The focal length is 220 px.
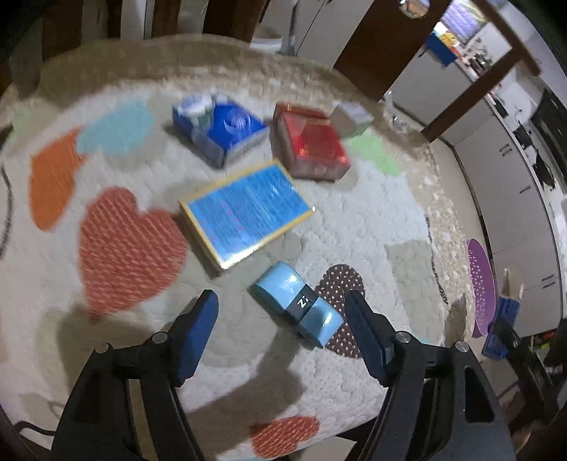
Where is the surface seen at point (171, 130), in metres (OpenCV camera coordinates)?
(-0.101, -0.096, 0.164)

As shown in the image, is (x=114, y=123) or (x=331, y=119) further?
(x=331, y=119)

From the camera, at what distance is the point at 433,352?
0.06 m

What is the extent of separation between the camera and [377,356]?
69mm

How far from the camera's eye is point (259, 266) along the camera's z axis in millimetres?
152

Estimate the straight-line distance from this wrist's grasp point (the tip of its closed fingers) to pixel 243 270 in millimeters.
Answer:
32

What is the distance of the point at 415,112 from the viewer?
1.43m

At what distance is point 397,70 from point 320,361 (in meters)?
0.37

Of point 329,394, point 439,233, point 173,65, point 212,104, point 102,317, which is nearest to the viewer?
point 102,317

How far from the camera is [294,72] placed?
0.23m

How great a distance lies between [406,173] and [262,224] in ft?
0.80

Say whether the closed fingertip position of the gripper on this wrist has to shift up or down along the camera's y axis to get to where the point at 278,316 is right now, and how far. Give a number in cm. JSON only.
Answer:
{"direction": "down", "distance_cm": 2.0}

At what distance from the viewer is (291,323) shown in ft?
0.47

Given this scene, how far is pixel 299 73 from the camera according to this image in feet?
0.77

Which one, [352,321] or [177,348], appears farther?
[352,321]

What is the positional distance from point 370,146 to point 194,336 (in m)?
0.29

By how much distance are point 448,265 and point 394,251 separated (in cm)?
11.8

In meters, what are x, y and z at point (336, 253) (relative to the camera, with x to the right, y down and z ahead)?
(0.046, 0.014, 0.178)

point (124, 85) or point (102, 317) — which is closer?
point (102, 317)

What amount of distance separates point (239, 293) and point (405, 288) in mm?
164

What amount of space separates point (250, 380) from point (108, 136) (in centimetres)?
23.8

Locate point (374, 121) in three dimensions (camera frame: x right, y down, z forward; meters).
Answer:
(0.150, -0.185, 0.295)

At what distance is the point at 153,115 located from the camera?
167 mm

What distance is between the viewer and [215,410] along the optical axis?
104 millimetres

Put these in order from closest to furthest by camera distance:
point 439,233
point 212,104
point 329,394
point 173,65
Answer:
point 329,394 < point 212,104 < point 173,65 < point 439,233

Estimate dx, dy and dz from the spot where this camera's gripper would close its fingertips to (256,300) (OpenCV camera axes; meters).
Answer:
(-0.017, 0.008, 0.011)

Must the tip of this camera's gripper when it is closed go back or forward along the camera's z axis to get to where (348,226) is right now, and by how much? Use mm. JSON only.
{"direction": "forward", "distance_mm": 62}
